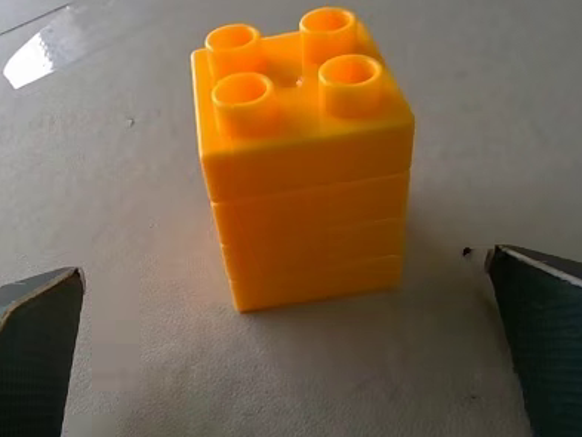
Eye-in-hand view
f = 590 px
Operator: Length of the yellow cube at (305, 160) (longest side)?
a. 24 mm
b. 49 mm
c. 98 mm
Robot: b. 49 mm
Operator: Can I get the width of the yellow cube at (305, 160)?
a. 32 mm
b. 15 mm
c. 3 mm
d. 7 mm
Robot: a. 32 mm
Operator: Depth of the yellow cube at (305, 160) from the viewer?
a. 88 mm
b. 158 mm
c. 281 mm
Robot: a. 88 mm
